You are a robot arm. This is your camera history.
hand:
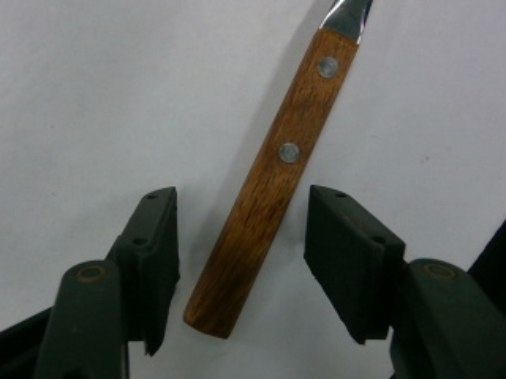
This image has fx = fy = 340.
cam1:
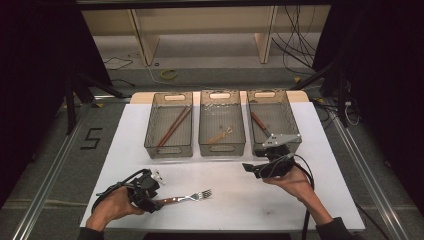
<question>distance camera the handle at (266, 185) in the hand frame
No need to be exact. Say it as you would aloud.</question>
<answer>four inches</answer>
